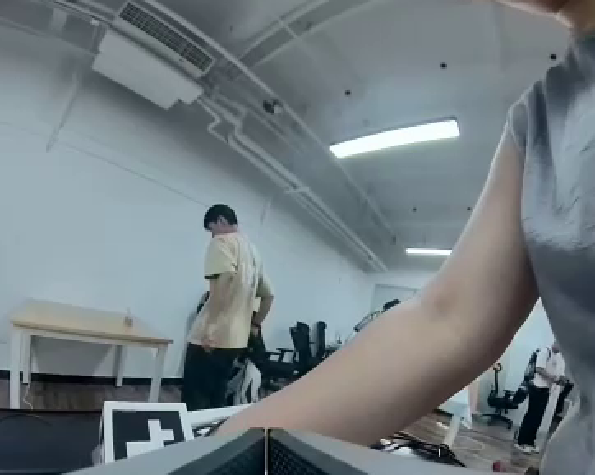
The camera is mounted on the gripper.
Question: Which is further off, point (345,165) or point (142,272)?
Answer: Point (345,165).

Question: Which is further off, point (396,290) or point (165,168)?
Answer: Point (396,290).

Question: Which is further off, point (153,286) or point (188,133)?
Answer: Point (188,133).

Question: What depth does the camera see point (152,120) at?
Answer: Approx. 7.8 ft.

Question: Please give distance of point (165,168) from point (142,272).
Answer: Approx. 3.7 ft.

